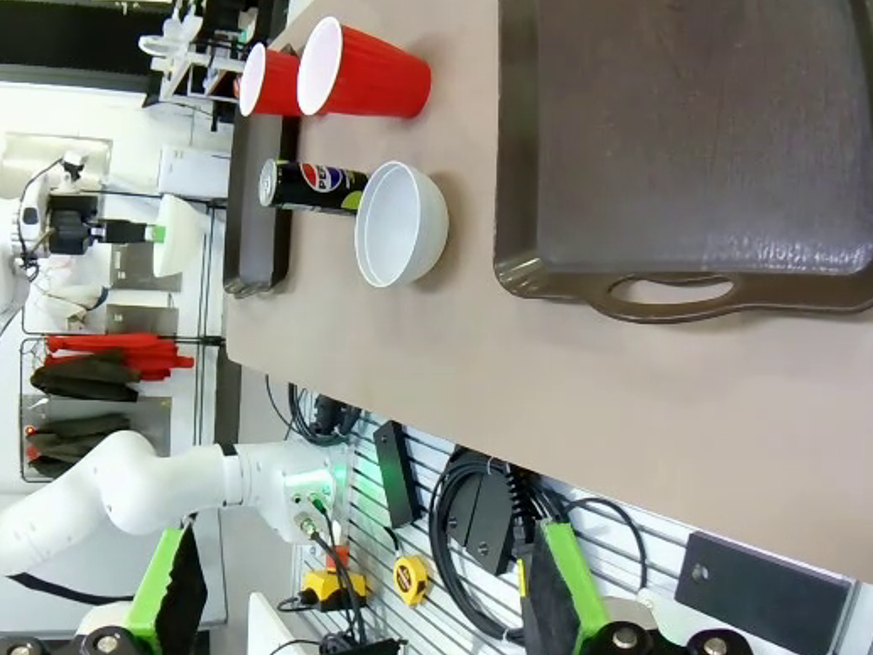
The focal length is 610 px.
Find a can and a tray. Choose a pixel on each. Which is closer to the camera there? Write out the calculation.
Can: at (291, 184), depth ≈ 60.8 cm
Tray: at (693, 98), depth ≈ 29.5 cm
Depths: 29.5 < 60.8
Answer: tray
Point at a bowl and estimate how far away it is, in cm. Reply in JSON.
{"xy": [395, 191], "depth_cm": 56.1}
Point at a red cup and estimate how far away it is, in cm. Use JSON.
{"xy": [352, 73], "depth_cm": 50.6}
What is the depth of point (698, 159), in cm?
29.7
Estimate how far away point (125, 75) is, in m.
3.561
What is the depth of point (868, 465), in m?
0.213
